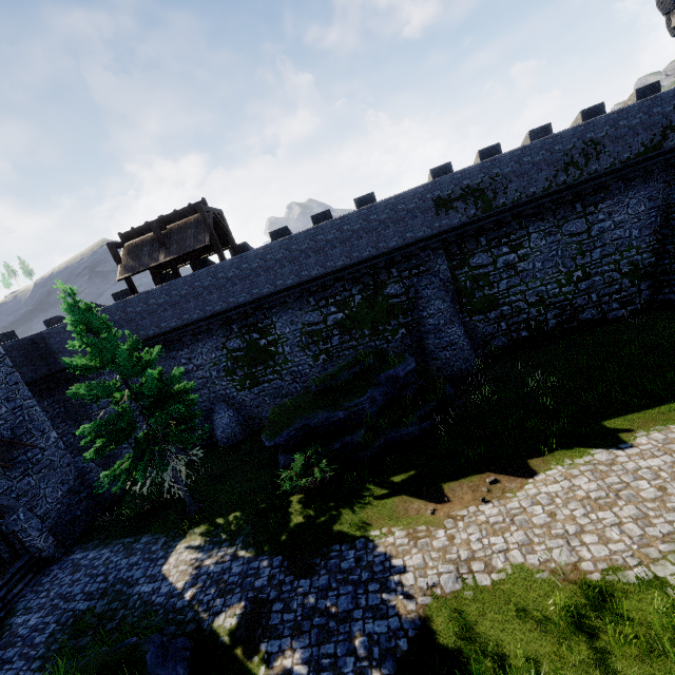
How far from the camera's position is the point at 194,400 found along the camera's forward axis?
14414 millimetres

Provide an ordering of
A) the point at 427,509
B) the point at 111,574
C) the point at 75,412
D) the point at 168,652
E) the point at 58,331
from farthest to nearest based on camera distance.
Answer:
the point at 75,412 → the point at 58,331 → the point at 111,574 → the point at 427,509 → the point at 168,652

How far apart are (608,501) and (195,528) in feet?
47.4

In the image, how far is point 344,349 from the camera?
66.9 feet

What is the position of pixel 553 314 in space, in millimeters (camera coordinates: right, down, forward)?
(12272, -1290, 19203)

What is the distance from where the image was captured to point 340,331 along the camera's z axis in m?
20.1

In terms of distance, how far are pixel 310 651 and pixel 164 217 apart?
71.2 ft

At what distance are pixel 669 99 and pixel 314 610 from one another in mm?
25339

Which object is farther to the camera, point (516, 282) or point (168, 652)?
point (516, 282)

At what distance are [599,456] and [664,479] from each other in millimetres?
1604

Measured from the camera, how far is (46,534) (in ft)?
52.2

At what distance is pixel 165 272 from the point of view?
2353cm

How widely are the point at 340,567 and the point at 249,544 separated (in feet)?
12.6

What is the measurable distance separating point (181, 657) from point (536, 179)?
22650 millimetres

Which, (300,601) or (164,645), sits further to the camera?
(300,601)

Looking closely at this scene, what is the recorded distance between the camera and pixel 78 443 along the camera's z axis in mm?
22031

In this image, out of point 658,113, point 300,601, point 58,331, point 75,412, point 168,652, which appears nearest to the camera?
point 168,652

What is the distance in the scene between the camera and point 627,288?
1861 centimetres

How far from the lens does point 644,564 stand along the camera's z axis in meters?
7.36

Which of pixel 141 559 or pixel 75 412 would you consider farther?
pixel 75 412

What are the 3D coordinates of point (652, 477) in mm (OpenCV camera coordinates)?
(8548, 3794, 9164)

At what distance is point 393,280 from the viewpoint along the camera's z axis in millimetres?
19141

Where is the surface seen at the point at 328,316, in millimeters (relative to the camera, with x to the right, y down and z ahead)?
(-529, -1214, 19922)
